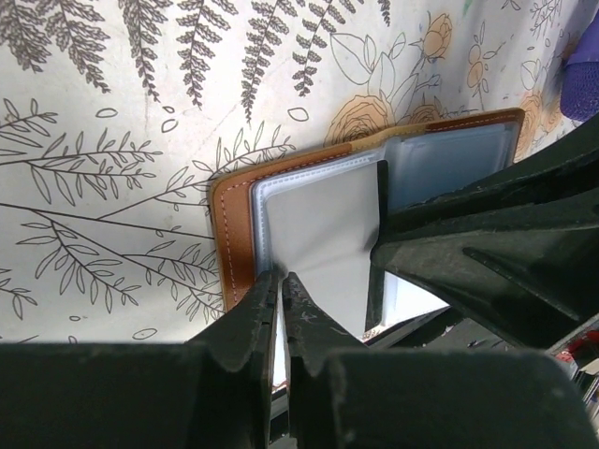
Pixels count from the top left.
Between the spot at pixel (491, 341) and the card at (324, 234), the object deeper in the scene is the spot at pixel (491, 341).
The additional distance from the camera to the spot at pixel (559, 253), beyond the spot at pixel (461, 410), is 11.9 cm.
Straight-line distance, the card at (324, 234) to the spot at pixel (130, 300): 7.2 cm.
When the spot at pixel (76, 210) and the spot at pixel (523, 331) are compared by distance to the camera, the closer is the spot at pixel (76, 210).
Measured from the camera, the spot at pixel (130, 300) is 12.3 cm away.
